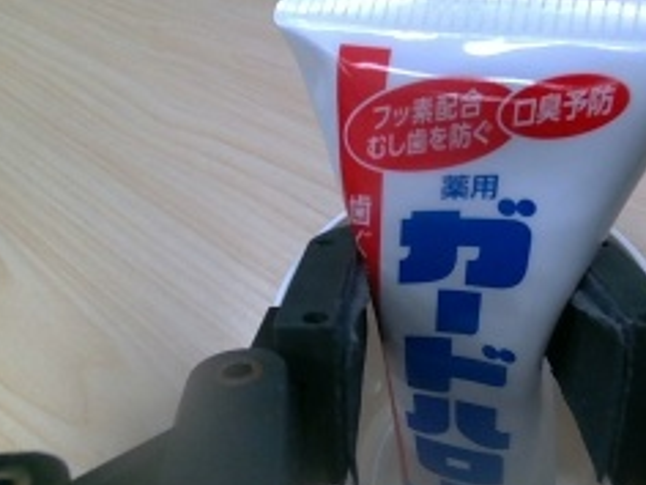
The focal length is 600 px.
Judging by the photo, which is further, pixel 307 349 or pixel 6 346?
pixel 6 346

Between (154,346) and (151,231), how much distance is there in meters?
0.06

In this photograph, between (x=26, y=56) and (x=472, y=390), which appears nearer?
(x=472, y=390)

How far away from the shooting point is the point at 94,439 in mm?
216

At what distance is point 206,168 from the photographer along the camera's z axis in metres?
0.30

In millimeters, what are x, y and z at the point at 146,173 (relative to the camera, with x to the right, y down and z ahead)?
(-84, -33, 302)

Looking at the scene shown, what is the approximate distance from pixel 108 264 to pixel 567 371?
22.3 centimetres

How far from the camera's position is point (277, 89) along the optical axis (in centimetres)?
33.1

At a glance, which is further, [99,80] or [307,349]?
[99,80]

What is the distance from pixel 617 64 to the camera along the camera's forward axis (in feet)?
0.20

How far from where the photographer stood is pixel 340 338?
7.5cm

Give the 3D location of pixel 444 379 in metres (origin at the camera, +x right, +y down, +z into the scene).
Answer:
(0.018, 0.021, 0.088)

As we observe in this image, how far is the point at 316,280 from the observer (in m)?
0.09

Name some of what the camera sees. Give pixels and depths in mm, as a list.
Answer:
- white toothpaste tube [510,239]: 74 mm

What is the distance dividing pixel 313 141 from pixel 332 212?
0.164ft

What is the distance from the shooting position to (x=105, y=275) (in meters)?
0.26

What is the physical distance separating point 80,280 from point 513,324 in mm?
223

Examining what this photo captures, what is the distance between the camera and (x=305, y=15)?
7.2 cm
